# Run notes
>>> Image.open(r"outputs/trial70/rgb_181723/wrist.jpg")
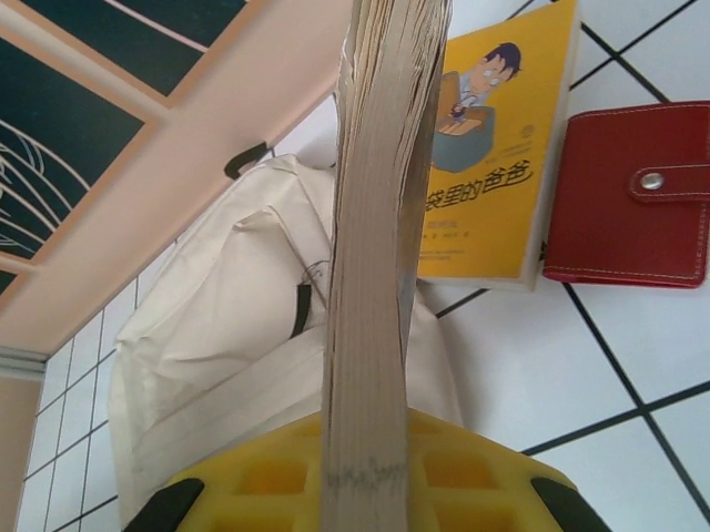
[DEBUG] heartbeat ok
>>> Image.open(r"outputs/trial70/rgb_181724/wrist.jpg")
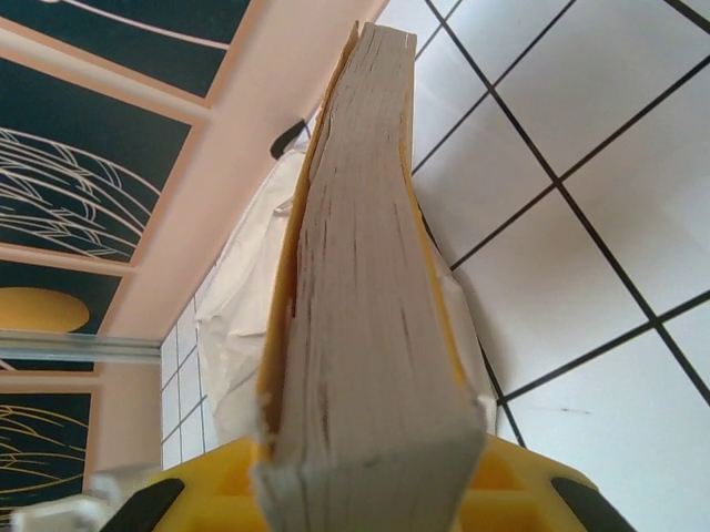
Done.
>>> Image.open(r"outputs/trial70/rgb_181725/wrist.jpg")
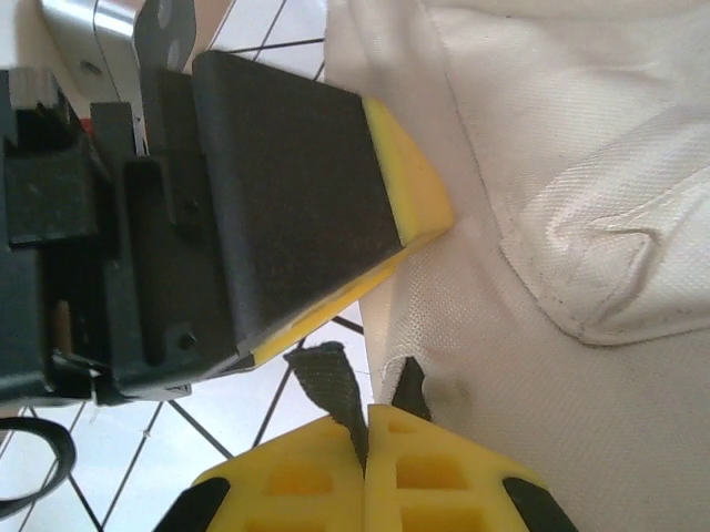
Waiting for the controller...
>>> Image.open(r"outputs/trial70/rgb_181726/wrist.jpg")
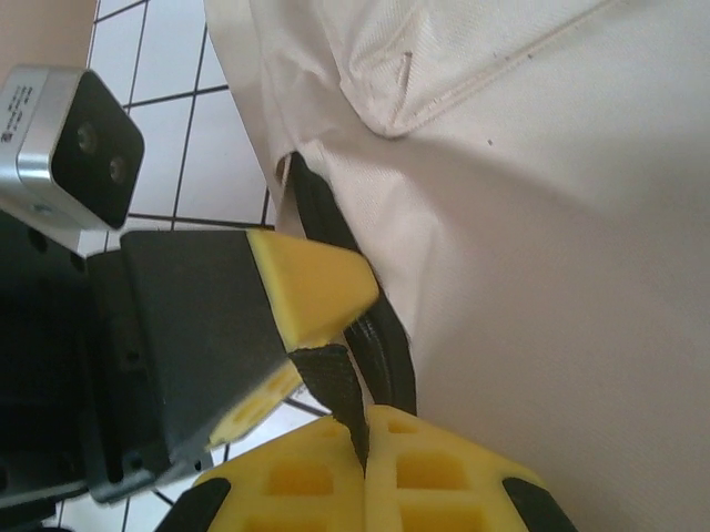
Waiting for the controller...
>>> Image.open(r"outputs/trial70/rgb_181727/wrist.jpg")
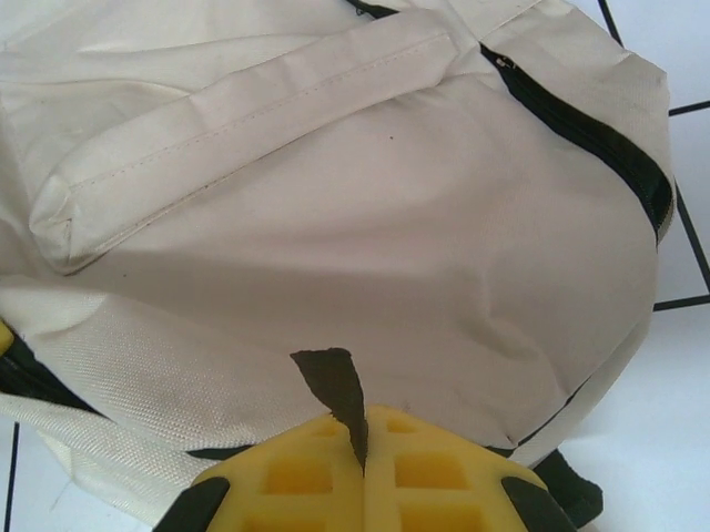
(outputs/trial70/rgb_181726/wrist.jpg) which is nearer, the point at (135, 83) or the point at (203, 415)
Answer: The point at (203, 415).
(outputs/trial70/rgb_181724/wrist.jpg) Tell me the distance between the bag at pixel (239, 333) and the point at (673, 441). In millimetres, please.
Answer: Roughly 410mm.
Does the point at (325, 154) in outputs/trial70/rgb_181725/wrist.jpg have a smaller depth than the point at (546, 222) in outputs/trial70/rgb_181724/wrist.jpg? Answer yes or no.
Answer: Yes.
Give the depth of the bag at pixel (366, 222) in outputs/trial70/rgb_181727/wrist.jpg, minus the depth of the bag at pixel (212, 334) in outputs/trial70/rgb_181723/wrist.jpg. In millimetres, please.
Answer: -161mm.
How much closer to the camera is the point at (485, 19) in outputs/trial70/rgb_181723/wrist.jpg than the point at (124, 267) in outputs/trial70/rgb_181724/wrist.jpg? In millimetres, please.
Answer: 370mm.
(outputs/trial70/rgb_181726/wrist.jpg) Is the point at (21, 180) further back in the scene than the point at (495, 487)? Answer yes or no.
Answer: Yes.
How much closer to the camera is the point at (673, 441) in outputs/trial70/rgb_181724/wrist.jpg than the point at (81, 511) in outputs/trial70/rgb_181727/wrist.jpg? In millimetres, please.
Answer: 44mm.
